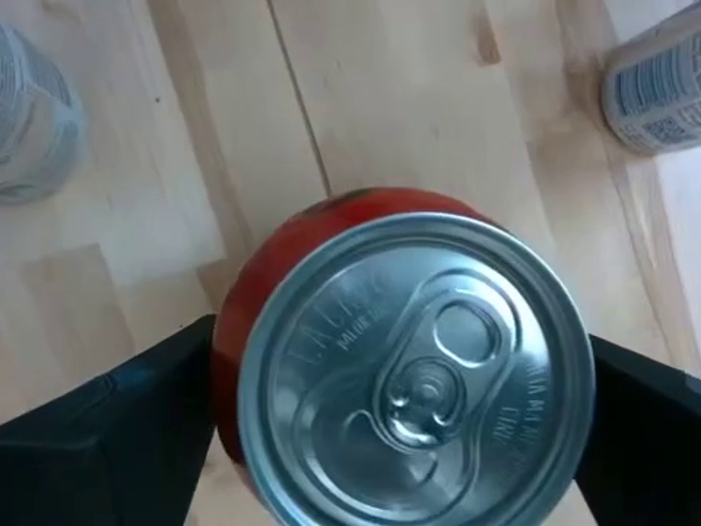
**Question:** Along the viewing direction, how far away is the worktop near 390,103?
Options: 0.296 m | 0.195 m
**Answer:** 0.195 m

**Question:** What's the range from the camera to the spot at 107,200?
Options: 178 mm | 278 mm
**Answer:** 178 mm

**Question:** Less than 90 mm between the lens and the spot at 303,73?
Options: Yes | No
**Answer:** No

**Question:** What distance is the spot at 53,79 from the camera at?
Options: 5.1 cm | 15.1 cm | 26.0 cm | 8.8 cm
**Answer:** 15.1 cm

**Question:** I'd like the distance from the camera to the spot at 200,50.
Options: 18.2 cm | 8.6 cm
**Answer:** 18.2 cm

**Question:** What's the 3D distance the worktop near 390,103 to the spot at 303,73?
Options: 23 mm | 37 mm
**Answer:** 37 mm

